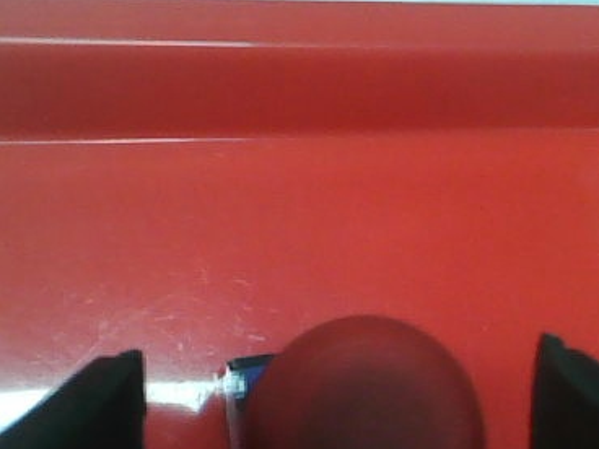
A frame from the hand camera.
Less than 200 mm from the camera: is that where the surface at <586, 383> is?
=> yes
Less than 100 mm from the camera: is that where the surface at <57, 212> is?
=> no
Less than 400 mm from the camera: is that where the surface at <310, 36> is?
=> yes
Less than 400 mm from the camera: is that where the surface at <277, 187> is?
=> yes
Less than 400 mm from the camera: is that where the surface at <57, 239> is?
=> yes
